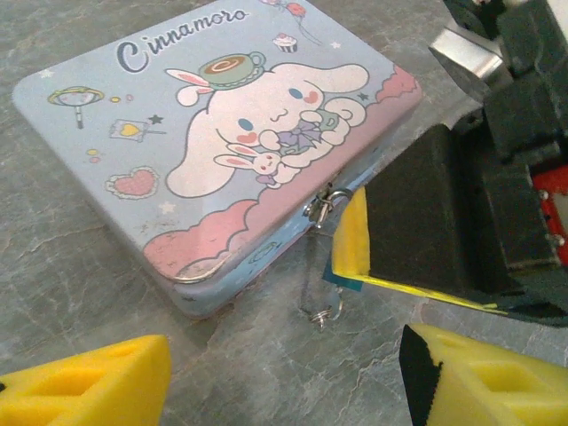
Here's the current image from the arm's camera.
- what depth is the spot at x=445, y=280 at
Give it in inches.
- Somewhere near 4 inches.
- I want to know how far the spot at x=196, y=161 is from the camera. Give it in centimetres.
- The camera is 15 centimetres from the spot at x=196, y=161.
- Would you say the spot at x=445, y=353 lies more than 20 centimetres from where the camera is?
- No
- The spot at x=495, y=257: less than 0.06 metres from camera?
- No
